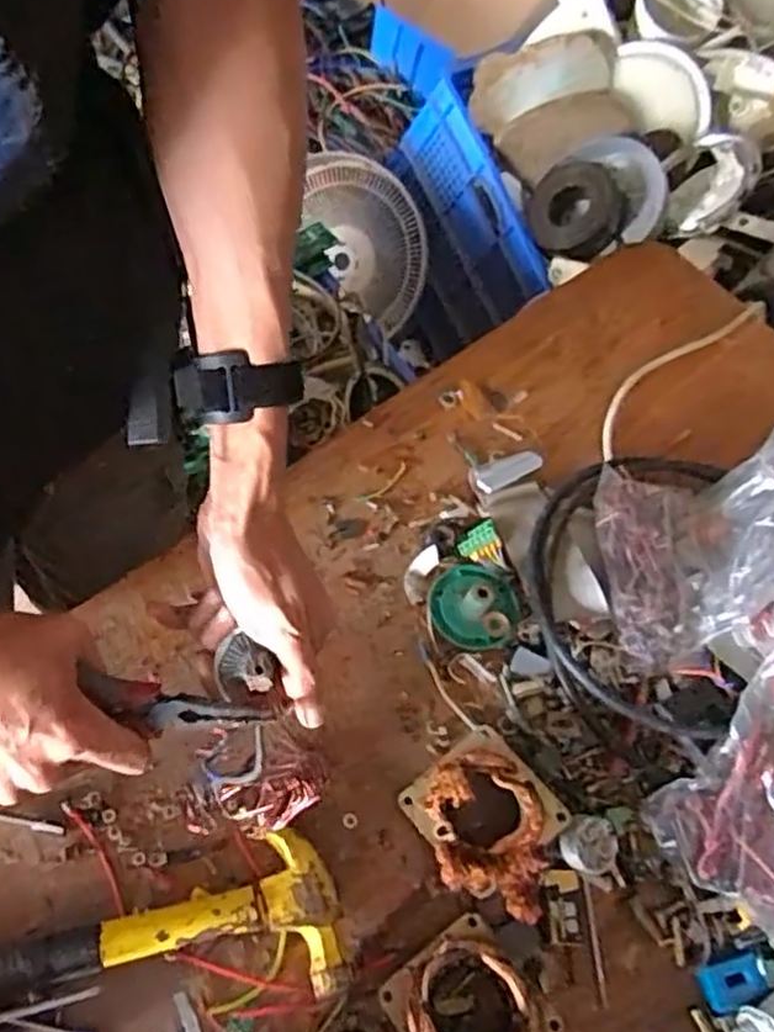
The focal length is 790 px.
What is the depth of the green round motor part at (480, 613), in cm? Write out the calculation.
Endpoints: (425, 607), (523, 607)
Actual size ≈ 7.4 cm
Apparent size = 523 − 425 = 98 px
Depth = focal length × actual size ÷ apparent size = 790 × 7.4 ÷ 98 = 59.7 cm
